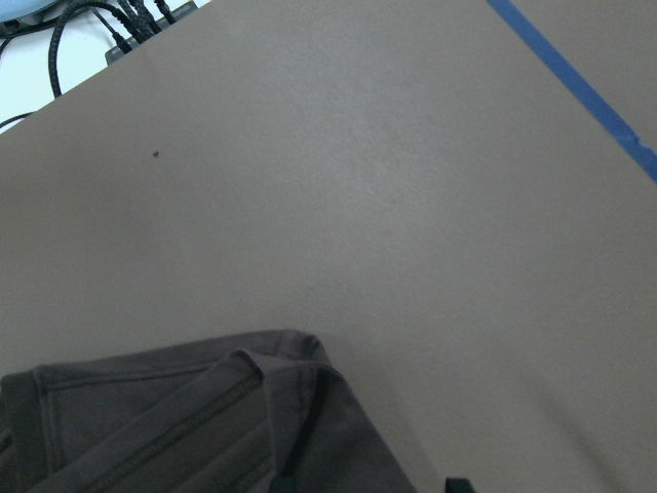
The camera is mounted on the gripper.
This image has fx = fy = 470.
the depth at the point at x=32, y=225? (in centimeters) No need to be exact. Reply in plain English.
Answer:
It's 28 cm away.
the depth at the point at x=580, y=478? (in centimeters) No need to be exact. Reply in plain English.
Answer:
It's 20 cm away.
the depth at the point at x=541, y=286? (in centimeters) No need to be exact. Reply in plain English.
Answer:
It's 23 cm away.
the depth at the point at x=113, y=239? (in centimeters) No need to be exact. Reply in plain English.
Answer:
It's 27 cm away.
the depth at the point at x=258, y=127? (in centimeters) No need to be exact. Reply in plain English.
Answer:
It's 28 cm away.
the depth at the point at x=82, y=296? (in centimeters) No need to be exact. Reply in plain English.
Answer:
It's 26 cm away.
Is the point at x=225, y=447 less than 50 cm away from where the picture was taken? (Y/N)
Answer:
Y.
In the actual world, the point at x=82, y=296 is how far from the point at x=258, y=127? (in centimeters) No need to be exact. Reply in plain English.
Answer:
Just about 14 cm.
